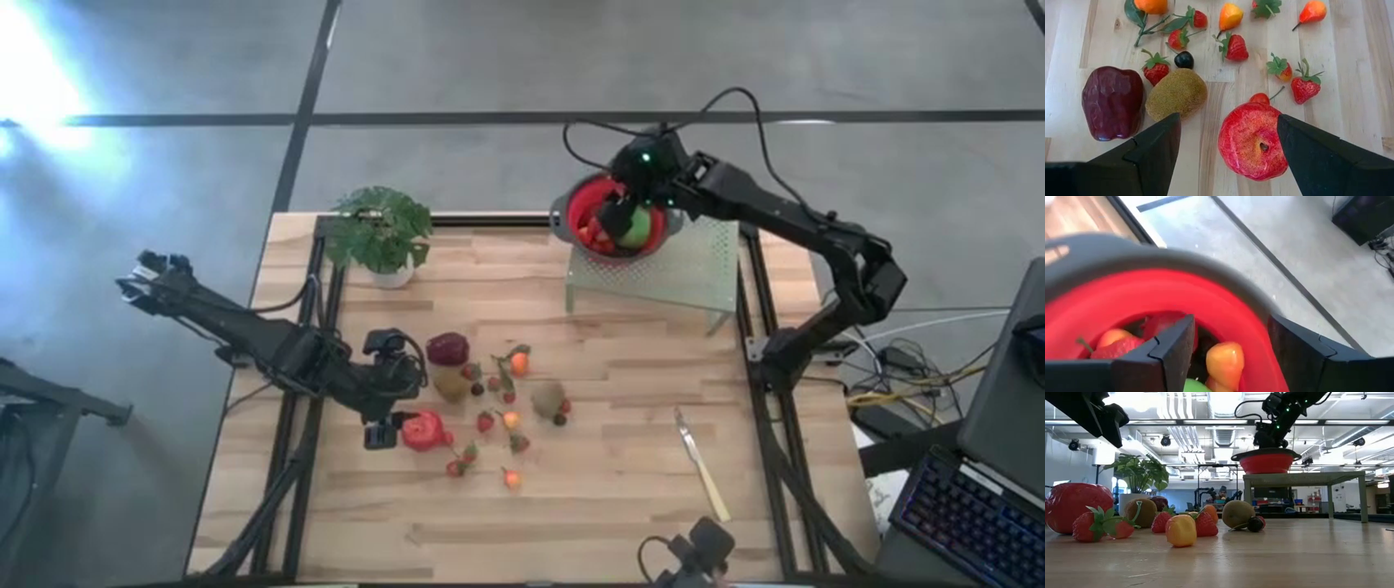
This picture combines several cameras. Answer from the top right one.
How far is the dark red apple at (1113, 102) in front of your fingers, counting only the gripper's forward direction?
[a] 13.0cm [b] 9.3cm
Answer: [b] 9.3cm
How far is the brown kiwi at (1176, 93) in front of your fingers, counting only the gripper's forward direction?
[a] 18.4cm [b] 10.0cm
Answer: [b] 10.0cm
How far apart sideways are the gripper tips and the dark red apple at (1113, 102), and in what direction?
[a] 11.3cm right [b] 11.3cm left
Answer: [b] 11.3cm left
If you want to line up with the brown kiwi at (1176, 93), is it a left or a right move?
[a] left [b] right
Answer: [a] left
